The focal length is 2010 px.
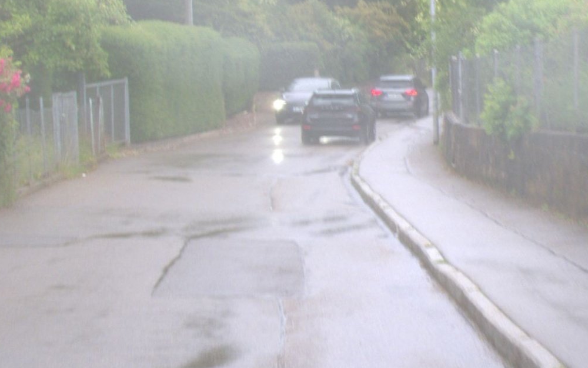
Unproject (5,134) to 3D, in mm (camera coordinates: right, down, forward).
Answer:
(-3464, -592, 24317)

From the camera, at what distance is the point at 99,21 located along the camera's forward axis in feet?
127

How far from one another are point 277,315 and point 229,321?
711mm

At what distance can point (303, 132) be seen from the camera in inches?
2066

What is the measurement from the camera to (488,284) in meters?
14.5

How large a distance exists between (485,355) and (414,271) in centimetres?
528

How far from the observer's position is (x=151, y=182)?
98.9 ft

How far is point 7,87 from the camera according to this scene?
2384 cm

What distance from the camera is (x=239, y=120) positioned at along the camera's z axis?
5701 cm

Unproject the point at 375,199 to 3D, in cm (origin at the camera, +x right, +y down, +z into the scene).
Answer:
(108, 21, 2659)

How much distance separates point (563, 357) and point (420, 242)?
8.58m

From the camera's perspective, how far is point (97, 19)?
38.7m

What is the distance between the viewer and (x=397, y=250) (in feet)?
60.8

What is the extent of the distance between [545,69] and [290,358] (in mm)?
15259

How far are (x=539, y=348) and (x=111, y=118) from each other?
28692mm

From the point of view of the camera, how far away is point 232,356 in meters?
11.7

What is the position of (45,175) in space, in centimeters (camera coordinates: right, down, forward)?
(-358, -12, 2919)
